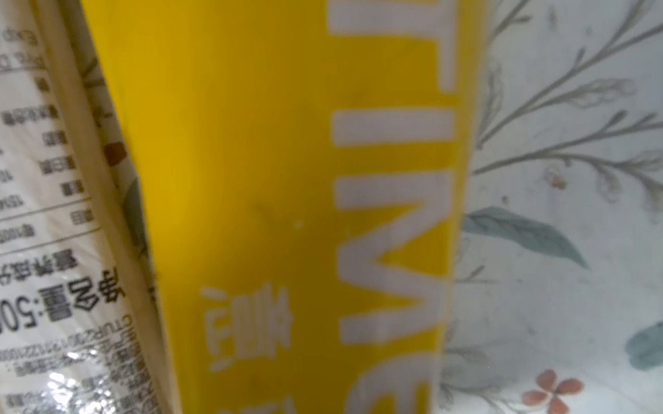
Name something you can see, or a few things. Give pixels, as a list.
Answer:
- yellow bag [297,195]

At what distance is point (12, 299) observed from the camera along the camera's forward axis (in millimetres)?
75

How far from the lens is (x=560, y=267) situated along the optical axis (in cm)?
9.5

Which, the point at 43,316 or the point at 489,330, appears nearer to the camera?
the point at 43,316

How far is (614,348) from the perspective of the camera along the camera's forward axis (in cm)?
9.8

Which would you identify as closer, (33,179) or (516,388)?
(33,179)

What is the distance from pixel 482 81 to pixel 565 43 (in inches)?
0.72

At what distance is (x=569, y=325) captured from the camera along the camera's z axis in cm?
9.8

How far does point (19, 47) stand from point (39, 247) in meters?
0.041

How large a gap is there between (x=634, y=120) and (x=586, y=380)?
0.065 m

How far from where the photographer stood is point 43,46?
0.076 m

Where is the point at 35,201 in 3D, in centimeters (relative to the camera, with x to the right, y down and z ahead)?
(-6.7, -0.1, 7.4)

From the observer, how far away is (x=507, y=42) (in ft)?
0.280

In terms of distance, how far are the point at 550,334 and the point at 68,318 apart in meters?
0.125

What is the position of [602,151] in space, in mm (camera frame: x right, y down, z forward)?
(64, -12, 89)

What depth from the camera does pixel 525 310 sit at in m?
0.098

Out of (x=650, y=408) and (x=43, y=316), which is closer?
(x=43, y=316)

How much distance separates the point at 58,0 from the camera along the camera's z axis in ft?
0.275
